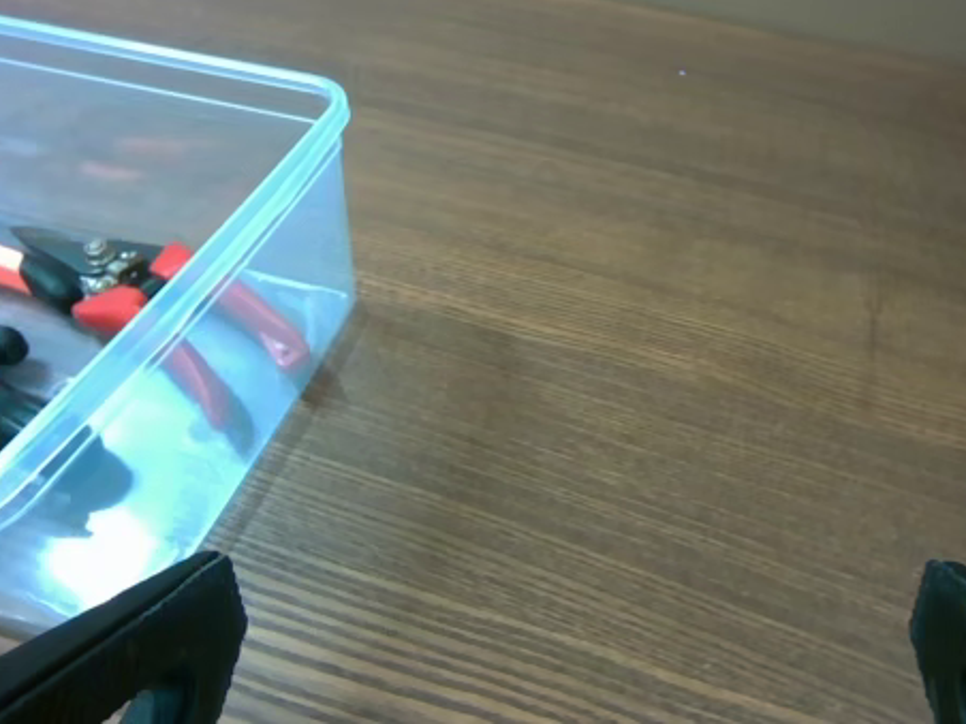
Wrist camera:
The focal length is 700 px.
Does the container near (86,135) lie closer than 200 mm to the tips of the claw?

No

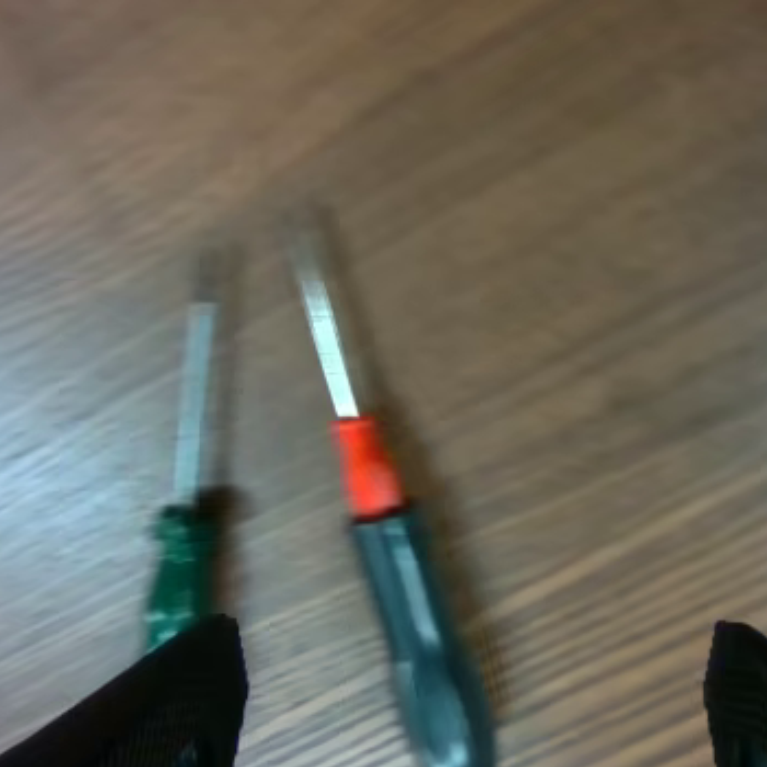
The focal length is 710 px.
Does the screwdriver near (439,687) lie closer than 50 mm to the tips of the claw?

No

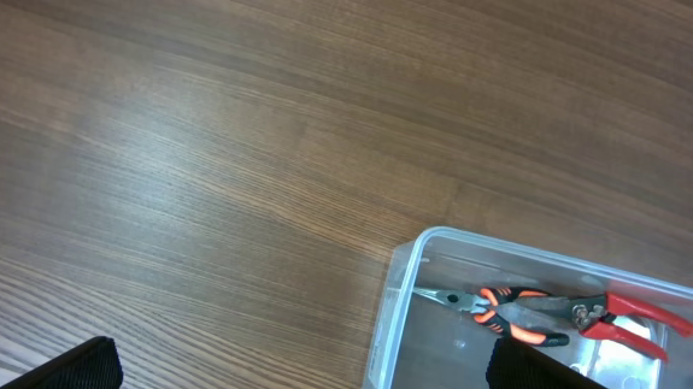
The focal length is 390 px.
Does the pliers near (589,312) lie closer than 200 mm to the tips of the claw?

No

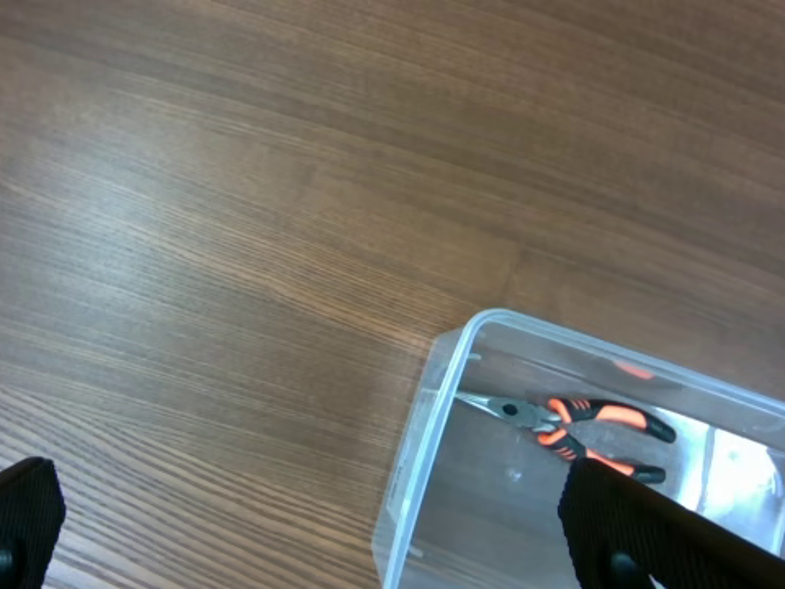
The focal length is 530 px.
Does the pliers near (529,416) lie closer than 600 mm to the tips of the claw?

Yes

